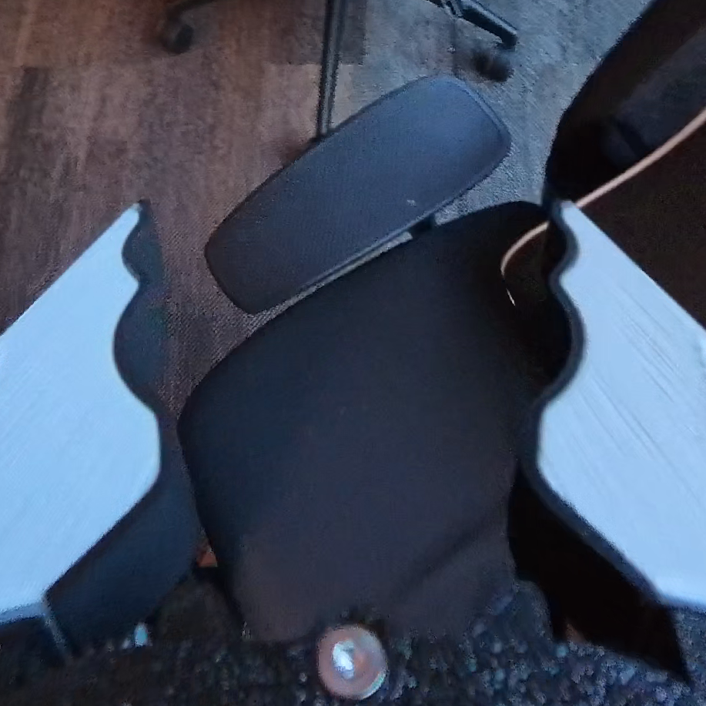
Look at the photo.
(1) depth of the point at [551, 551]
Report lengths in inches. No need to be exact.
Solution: It's 3 inches away.
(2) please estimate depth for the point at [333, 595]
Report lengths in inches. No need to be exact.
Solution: Around 22 inches.
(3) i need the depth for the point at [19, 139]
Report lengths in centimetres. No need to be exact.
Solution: That's 113 centimetres.
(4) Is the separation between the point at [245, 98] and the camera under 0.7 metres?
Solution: no
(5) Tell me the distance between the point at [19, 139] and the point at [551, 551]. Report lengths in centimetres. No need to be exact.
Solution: 132 centimetres or so.
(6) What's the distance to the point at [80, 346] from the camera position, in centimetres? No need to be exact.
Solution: About 9 centimetres from the camera.
